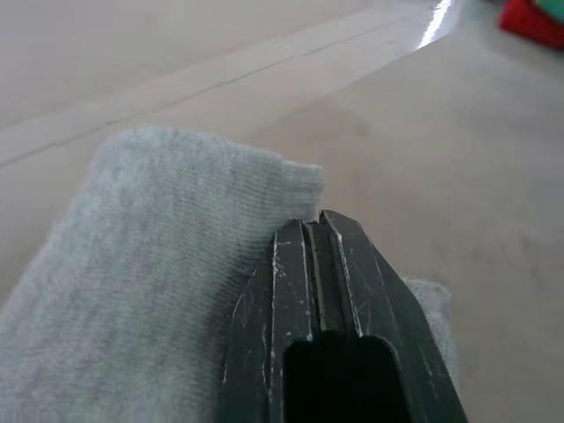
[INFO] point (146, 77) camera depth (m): 0.17
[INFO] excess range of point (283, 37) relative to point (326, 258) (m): 0.14
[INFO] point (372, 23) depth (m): 0.24
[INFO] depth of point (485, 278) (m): 0.11
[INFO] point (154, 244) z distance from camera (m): 0.08
